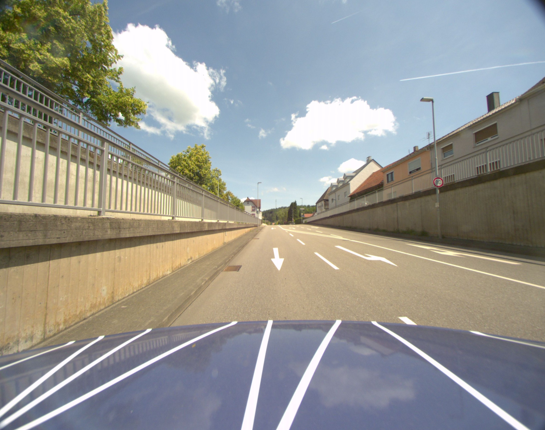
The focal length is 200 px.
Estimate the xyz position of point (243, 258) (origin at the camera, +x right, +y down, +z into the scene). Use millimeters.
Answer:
(-1284, 1925, 8907)

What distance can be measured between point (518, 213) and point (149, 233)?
13082mm

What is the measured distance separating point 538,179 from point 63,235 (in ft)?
44.4

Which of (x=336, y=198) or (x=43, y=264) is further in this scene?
(x=336, y=198)

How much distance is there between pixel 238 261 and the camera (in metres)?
8.17

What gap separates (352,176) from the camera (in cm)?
4378

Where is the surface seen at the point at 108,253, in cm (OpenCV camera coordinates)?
(-269, 64, 327)

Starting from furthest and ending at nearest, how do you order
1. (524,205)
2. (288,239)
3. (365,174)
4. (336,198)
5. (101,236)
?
(336,198)
(365,174)
(288,239)
(524,205)
(101,236)

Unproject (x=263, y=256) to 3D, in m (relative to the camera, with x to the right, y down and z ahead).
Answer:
(-0.42, 1.89, 9.20)

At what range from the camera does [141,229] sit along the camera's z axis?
3.96 m

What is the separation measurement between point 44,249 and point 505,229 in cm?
1403

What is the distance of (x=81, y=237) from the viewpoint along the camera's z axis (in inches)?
106

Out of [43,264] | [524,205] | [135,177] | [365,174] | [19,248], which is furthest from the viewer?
[365,174]

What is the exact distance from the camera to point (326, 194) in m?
60.5

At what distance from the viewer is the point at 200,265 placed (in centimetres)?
691

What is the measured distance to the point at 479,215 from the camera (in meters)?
9.69

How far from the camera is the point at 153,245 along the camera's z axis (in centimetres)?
456

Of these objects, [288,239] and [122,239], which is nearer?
[122,239]

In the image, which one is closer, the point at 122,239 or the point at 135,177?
the point at 122,239

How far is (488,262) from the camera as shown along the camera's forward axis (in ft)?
21.7

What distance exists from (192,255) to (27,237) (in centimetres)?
476

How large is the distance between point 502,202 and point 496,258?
10.6 feet

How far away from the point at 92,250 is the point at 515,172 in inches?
535
